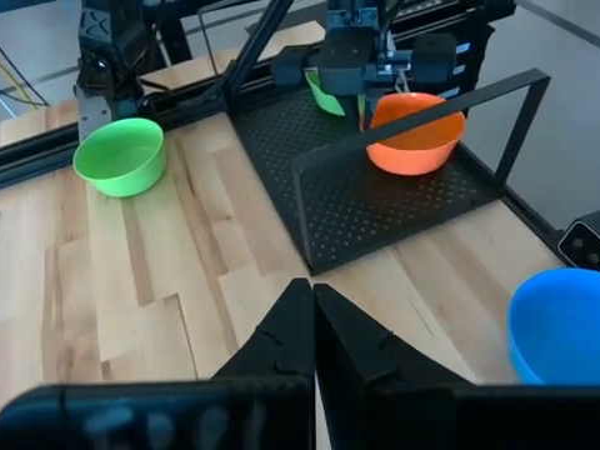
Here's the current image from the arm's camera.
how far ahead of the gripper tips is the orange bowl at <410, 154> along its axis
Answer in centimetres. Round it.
Close to 35 cm.
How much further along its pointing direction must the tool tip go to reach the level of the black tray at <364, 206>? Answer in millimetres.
346 mm or so.
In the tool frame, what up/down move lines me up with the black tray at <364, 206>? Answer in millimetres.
You'd move 78 mm down.
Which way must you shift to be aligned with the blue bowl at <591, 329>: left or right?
Right!
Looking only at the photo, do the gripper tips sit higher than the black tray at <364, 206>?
No.
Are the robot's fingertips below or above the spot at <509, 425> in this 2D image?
In the 2D image, the robot's fingertips are above the spot at <509, 425>.
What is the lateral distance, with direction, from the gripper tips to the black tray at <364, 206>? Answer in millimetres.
Best guess: 85 mm right.
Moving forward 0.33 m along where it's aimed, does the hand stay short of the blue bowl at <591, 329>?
no
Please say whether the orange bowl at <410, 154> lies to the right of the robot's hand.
yes
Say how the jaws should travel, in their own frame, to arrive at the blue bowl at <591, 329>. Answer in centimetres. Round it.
It's 26 cm right, 14 cm down and 20 cm forward in the gripper's frame.
